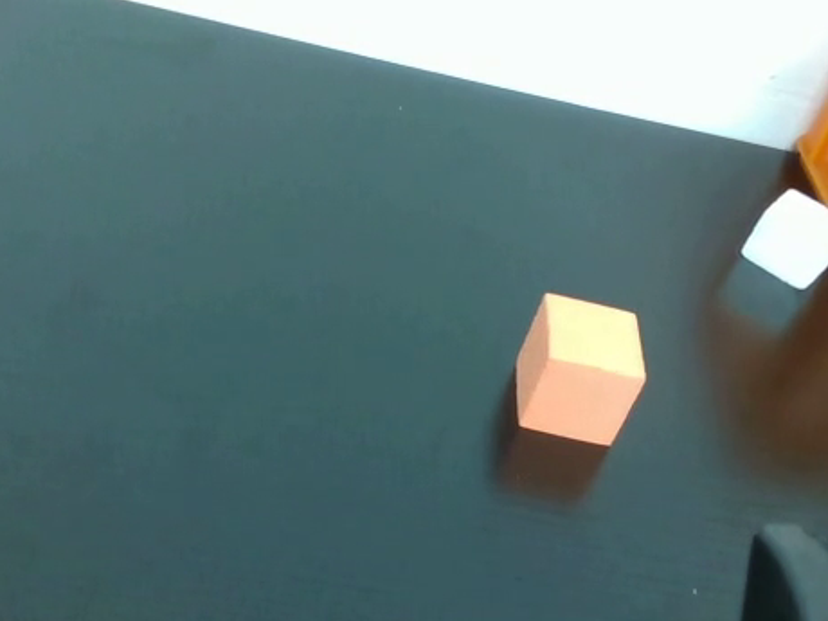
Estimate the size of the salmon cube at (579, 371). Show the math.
Real size ≈ 5.4 cm
Endpoints: (564, 437), (597, 302)
Apparent size = √((597 − 564)² + (437 − 302)²) = 139 px
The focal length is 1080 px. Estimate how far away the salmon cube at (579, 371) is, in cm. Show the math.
Depth = focal length × real size / apparent size = 1080 × 5.4 / 139 = 42.0 cm
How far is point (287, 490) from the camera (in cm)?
36.5
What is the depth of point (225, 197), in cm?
48.8
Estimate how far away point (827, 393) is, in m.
0.48
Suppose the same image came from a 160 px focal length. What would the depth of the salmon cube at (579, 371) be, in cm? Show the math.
Depth = focal length × real size / apparent size = 160 × 5.4 / 139 = 6.2 cm
